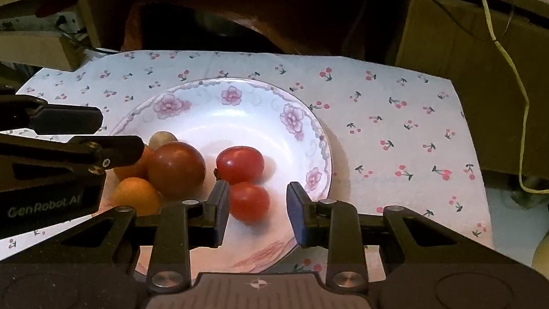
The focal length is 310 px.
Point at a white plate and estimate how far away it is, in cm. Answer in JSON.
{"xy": [250, 120], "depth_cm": 27.2}
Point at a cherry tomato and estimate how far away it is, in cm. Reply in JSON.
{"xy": [248, 202], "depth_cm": 19.6}
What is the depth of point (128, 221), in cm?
8.0
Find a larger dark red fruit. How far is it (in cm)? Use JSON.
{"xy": [176, 168], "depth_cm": 20.6}
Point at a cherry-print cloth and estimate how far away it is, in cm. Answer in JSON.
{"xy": [383, 120], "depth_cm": 27.3}
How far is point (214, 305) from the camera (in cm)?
4.9
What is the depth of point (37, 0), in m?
0.42
